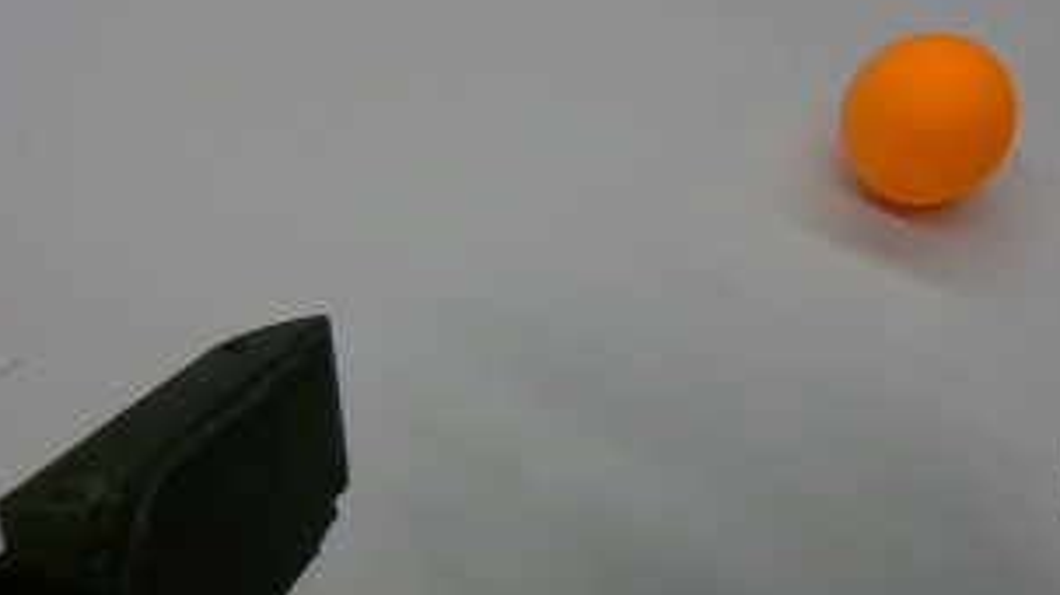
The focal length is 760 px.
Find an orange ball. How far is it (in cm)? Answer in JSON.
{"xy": [932, 96], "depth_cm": 16.2}
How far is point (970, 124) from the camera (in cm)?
16.2
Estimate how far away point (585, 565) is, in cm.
14.1
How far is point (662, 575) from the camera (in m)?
0.140
